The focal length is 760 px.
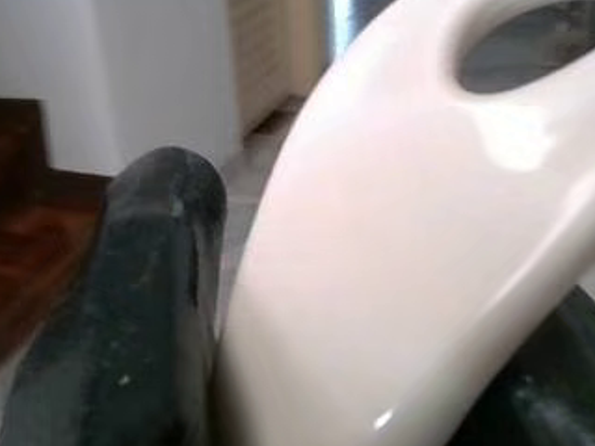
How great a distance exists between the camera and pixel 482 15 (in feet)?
0.233

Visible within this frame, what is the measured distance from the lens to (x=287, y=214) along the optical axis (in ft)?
0.218

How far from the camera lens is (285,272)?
0.212 feet

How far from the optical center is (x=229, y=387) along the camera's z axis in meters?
0.064

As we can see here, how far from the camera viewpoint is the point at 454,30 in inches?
2.69

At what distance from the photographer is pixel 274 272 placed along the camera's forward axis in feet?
0.215

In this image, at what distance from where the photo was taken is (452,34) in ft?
0.223

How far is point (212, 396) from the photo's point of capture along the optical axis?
6.4 centimetres

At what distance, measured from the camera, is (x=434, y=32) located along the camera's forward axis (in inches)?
2.67
